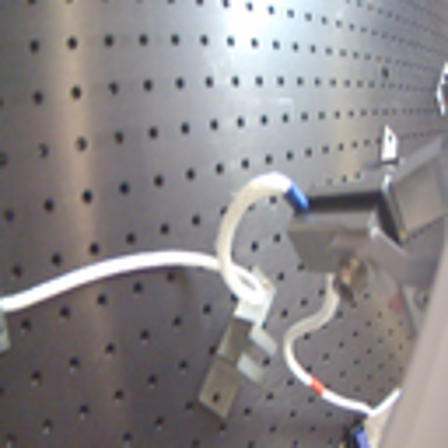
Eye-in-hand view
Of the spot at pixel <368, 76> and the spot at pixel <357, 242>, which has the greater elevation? The spot at pixel <357, 242>
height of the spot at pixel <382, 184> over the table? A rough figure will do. 162 millimetres
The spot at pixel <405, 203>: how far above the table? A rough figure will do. 167 millimetres
